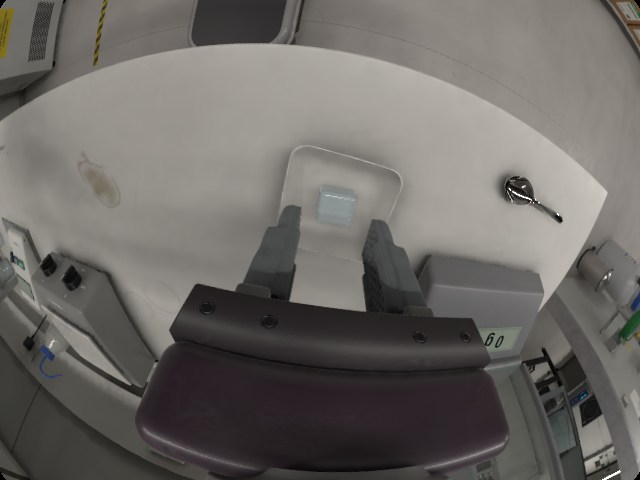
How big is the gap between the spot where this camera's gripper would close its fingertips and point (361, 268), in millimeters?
97

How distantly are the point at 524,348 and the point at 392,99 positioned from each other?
3.524 meters

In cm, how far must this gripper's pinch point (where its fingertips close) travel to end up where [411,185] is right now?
8.7

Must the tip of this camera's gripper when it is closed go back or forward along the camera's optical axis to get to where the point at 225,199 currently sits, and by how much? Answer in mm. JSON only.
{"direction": "forward", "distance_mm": 49}

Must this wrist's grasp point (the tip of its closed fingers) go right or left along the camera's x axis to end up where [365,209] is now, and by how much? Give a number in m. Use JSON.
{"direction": "right", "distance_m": 0.030}

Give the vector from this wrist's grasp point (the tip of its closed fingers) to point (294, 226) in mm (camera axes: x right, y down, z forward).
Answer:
(-22, -1, -30)

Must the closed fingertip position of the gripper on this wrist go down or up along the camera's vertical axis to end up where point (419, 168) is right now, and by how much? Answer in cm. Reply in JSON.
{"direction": "up", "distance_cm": 5.4}

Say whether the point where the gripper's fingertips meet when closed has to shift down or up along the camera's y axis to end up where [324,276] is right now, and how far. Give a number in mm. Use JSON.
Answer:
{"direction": "down", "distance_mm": 43}

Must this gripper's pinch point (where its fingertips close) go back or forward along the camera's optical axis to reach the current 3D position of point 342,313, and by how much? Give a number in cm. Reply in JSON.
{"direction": "back", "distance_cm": 8.7}

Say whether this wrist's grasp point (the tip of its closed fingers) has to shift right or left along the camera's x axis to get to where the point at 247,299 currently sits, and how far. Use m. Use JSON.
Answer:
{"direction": "left", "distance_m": 0.029}

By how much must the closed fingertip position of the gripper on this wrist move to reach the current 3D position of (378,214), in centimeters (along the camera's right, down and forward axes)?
(4.0, -1.5, 3.8)

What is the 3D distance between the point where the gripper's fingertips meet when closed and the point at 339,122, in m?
0.084

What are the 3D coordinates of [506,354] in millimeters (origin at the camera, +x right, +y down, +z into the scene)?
(249, 153, 223)

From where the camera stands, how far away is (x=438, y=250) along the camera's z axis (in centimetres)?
22.2

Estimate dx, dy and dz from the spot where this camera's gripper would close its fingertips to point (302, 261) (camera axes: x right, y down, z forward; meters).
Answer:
(-0.026, 0.027, 0.082)

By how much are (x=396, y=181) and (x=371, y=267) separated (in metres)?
0.077

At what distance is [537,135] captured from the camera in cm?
14.6

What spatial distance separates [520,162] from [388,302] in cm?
20.8

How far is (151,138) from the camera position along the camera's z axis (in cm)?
16.9

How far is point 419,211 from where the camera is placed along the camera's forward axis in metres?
0.201
